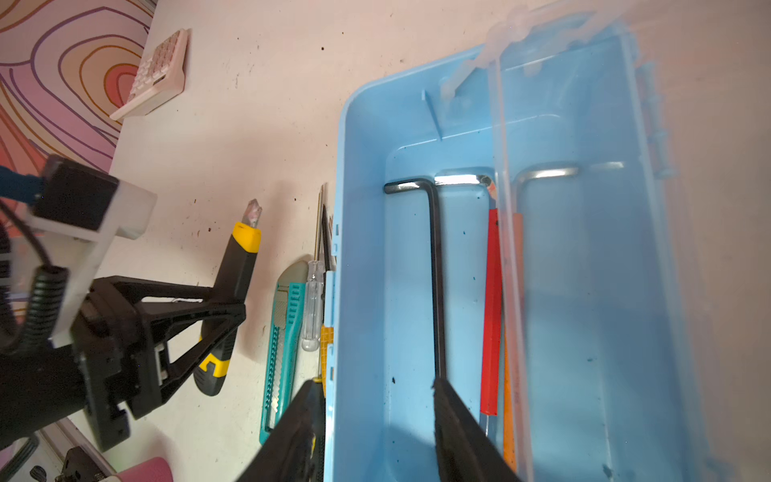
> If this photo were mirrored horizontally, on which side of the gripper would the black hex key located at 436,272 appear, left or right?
Left.
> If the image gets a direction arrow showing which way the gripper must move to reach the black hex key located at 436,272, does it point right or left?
Right.
